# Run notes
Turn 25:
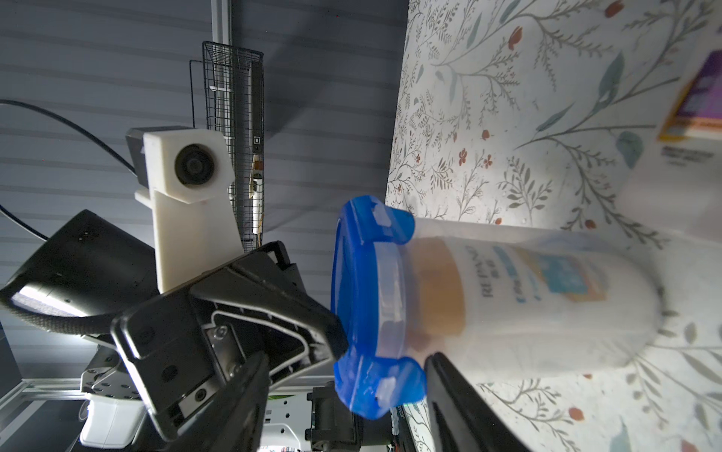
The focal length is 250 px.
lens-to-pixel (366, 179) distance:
64 centimeters
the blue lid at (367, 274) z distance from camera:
10 centimeters
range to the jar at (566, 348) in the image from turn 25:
11 centimeters
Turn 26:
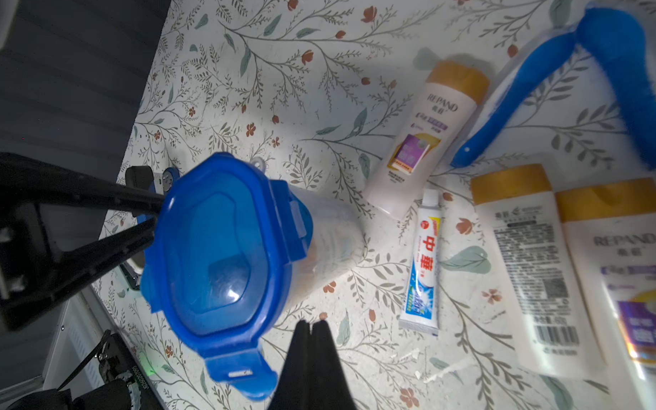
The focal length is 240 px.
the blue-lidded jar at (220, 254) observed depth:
10 centimeters
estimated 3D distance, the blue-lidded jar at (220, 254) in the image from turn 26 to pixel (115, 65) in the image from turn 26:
54 centimeters
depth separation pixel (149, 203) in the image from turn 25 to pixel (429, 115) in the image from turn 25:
25 centimeters
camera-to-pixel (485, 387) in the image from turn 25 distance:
23 centimeters
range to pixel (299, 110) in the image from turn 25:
58 centimeters
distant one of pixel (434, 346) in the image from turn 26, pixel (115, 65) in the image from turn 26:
pixel (115, 65) in the image from turn 26
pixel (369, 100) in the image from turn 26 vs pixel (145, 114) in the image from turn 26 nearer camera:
pixel (369, 100) in the image from turn 26
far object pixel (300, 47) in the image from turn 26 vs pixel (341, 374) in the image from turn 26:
pixel (300, 47) in the image from turn 26
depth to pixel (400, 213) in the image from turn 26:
20 centimeters
